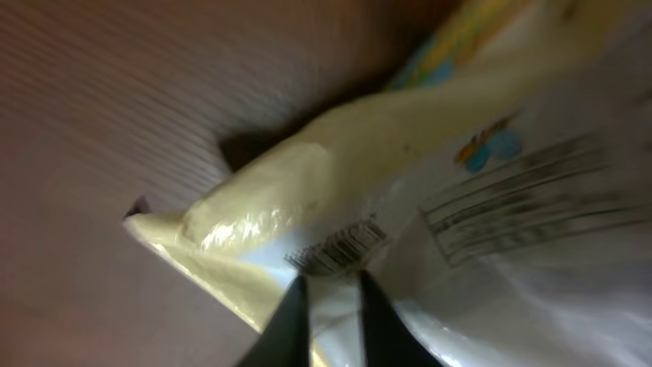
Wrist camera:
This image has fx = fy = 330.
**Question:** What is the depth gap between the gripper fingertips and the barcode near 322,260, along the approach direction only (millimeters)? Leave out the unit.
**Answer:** 15

